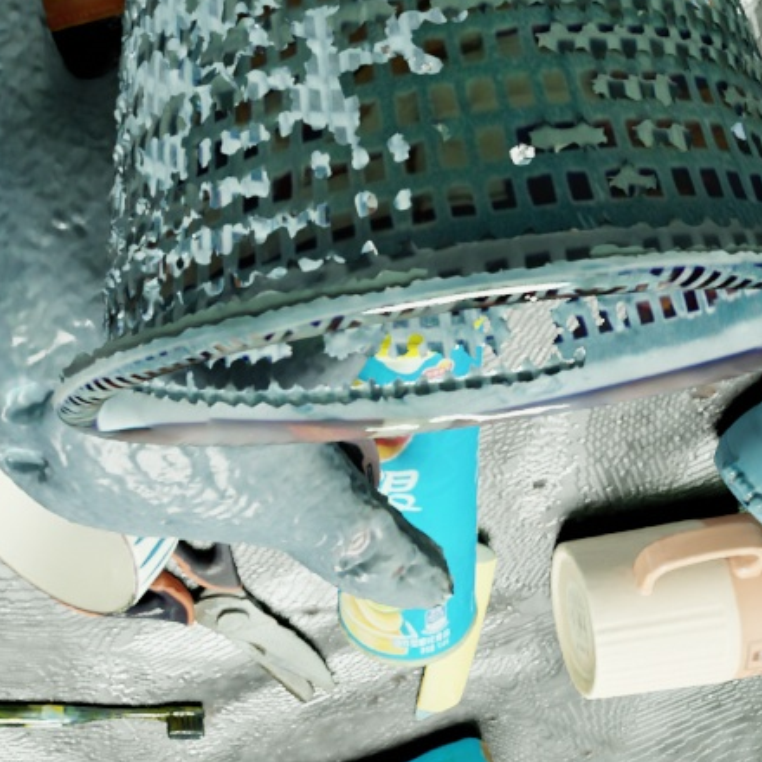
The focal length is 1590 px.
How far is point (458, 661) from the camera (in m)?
0.833
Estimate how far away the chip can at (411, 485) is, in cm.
70.7
